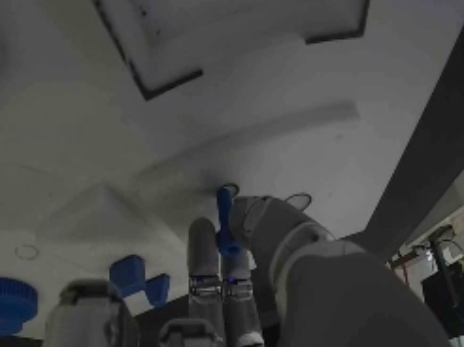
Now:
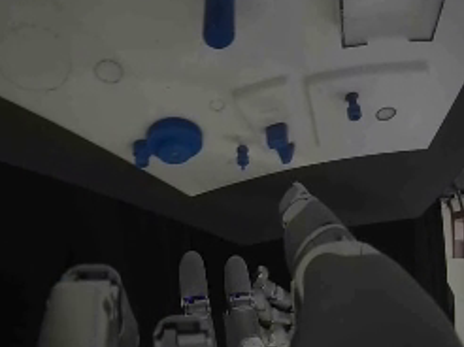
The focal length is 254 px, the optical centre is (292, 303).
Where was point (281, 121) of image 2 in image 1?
[129, 253]
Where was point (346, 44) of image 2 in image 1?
[151, 87]
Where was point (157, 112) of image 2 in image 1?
out of view
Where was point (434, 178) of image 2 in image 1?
[375, 255]
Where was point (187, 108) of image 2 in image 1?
out of view
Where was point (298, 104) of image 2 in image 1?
[143, 225]
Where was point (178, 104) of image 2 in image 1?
out of view
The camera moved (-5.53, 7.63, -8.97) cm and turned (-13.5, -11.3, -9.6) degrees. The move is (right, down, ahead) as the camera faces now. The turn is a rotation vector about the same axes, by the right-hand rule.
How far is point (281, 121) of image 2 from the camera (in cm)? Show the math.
Match in image 1: (129, 253)
Lens distortion: too large to triangulate
Depth by eye ≈ 23.8 cm
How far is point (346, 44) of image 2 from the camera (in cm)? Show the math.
Match in image 1: (151, 87)
Lens distortion: too large to triangulate
Depth by eye ≈ 13.6 cm
